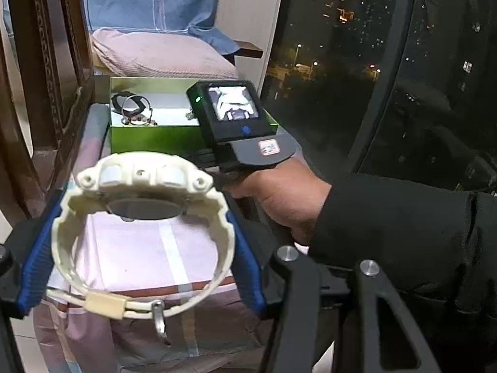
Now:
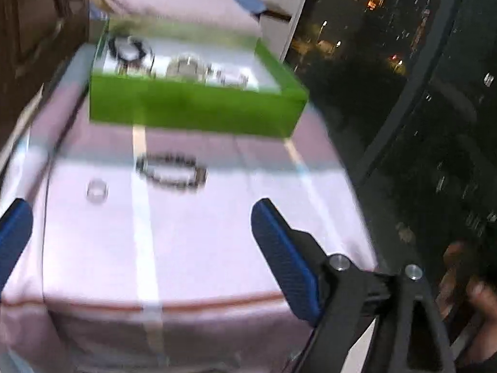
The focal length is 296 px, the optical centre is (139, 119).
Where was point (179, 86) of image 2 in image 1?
[177, 130]
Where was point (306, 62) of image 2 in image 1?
[286, 87]
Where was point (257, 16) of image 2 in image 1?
[232, 57]
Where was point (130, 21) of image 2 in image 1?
[127, 80]
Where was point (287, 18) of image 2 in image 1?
[260, 53]
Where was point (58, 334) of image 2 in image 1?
[111, 331]
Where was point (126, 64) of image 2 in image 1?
[129, 116]
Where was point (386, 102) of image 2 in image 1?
[358, 114]
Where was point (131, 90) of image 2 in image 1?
[139, 137]
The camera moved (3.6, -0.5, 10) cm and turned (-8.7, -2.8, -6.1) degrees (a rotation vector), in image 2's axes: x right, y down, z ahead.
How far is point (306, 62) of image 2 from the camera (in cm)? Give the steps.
In image 1: (286, 87)
Lens distortion: too large to triangulate
Estimated depth ≈ 120.9 cm
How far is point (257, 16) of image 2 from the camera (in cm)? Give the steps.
In image 1: (232, 57)
Lens distortion: too large to triangulate
Estimated depth ≈ 98.7 cm
